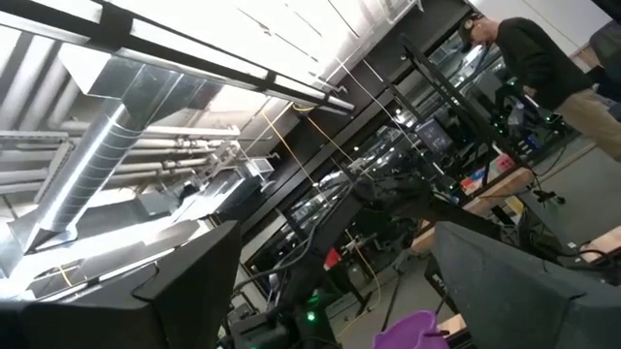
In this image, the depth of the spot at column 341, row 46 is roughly 4.316 m.
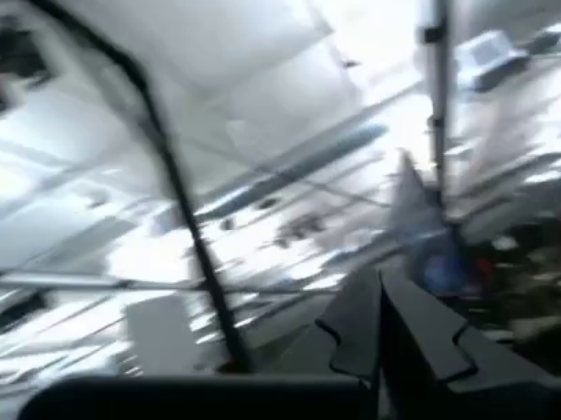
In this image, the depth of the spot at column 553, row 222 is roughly 4.761 m.
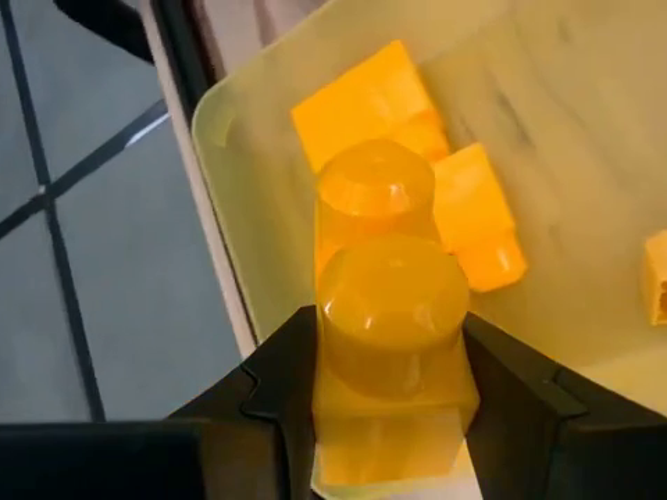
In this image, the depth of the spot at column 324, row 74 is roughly 0.222 m.
